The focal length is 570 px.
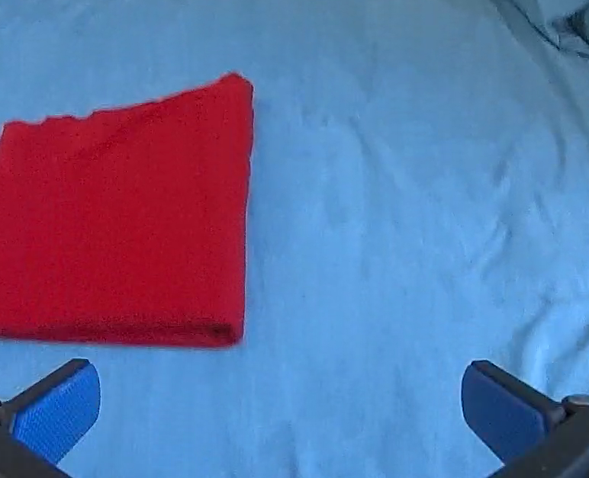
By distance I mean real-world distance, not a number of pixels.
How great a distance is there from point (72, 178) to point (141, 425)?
0.231 metres

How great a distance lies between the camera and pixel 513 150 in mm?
511

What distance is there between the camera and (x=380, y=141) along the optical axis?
1.711ft

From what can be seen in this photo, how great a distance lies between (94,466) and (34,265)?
161 millimetres

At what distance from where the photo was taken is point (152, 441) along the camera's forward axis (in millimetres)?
309

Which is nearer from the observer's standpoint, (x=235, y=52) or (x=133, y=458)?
(x=133, y=458)

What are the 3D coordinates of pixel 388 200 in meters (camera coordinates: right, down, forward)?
(0.078, -0.032, 0.463)

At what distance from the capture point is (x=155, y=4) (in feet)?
2.552

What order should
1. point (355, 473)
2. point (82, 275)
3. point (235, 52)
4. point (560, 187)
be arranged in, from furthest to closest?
point (235, 52) > point (560, 187) > point (82, 275) > point (355, 473)

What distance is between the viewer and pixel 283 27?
705 mm

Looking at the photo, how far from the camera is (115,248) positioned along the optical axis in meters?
0.396

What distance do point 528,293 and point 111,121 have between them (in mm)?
391

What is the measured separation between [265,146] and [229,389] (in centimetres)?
25.0

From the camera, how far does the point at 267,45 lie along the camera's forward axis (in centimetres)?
66.9

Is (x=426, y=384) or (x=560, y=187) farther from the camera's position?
(x=560, y=187)

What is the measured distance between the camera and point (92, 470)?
293 mm

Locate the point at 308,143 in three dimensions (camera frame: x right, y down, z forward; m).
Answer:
(0.013, -0.088, 0.519)

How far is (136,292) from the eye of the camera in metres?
0.369

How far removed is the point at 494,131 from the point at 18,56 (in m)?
0.599

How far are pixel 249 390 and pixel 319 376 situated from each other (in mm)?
44

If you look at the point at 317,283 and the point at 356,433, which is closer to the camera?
the point at 356,433

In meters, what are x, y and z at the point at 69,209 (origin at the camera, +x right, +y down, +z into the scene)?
(-0.178, -0.024, 0.424)

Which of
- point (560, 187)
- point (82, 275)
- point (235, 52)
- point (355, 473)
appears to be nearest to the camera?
point (355, 473)
